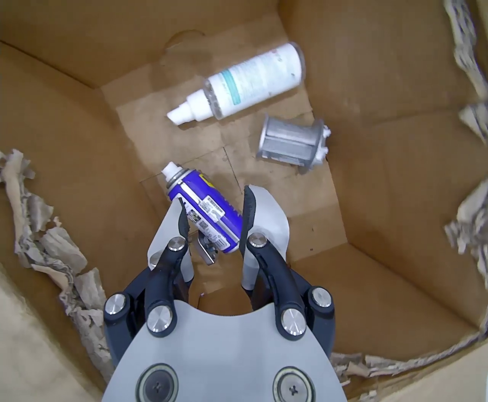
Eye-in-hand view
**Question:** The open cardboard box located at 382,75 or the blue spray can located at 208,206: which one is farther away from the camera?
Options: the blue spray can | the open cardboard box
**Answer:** the blue spray can

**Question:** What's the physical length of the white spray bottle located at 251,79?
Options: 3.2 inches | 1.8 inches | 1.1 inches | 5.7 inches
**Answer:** 5.7 inches

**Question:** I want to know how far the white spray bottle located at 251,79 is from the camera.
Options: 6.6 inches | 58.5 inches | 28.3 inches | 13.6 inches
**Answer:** 6.6 inches

